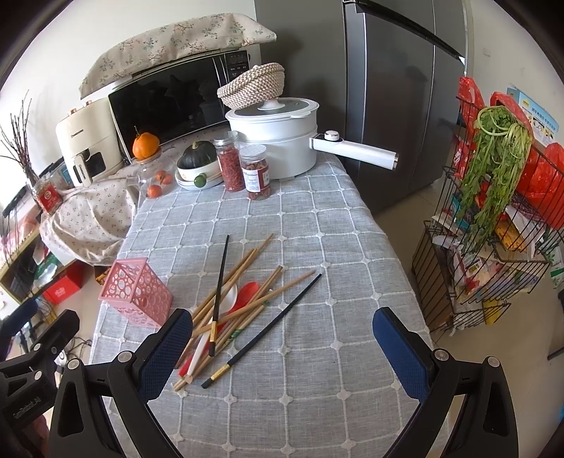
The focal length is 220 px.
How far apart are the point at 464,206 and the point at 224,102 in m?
0.563

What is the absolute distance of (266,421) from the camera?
200 millimetres

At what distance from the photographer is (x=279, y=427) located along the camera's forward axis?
194 millimetres

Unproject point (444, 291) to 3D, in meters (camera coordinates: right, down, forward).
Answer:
(0.388, 0.106, 0.413)

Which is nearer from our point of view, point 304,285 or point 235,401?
point 235,401

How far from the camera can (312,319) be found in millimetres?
295

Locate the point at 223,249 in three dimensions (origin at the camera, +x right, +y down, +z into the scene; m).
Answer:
(-0.113, 0.003, 0.400)

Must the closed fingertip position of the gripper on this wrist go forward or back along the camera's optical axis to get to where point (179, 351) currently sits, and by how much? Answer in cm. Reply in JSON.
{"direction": "back", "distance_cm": 4.4}

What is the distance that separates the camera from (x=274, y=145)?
0.442m

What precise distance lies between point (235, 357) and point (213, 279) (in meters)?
0.143

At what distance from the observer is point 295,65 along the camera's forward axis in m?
0.558

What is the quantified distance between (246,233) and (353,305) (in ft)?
0.794

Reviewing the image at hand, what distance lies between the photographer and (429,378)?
53 mm

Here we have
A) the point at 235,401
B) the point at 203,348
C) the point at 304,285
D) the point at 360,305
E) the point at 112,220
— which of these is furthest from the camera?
the point at 112,220

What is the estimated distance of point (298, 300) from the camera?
12.49 inches

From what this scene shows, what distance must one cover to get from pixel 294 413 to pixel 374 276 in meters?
0.238

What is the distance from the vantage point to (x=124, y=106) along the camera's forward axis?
39.1 cm

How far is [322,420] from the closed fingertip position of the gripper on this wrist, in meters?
0.186

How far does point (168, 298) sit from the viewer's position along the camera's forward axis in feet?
1.052

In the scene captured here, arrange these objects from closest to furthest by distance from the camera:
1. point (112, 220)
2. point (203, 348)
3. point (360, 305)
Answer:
point (203, 348), point (360, 305), point (112, 220)

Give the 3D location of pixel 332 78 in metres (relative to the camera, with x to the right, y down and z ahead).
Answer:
(0.142, -0.493, 0.479)

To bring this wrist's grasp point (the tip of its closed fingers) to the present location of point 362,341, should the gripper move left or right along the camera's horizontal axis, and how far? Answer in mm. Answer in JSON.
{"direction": "right", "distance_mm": 106}

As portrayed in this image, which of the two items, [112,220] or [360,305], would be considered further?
[112,220]

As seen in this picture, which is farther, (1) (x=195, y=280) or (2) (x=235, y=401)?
(1) (x=195, y=280)

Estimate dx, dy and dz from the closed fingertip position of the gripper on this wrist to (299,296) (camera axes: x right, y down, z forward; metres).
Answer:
(0.023, 0.036, 0.190)

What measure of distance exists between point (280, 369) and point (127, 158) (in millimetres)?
780

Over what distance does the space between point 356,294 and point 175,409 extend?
0.319 meters
